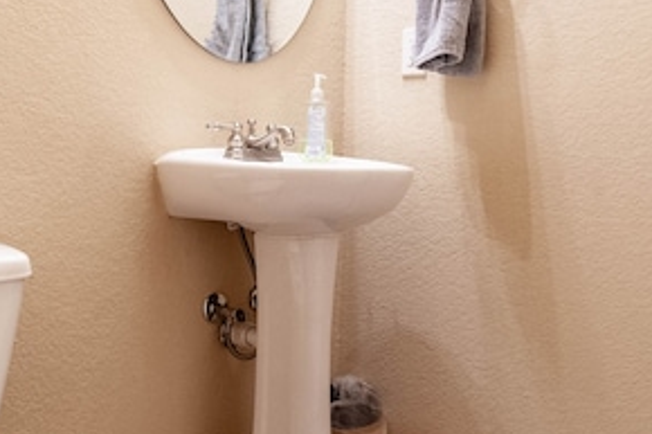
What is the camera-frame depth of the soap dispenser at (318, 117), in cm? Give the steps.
Opposite edges: (317, 72), (316, 162)
Actual span across the line of sight ≈ 18.0 cm
Span in the image = √((317 − 316)² + (162 − 72)²) = 90 px
Focal length ≈ 710 px
Distance = focal length × actual span ÷ span in the image = 710 × 18.0 ÷ 90 = 142.0 cm
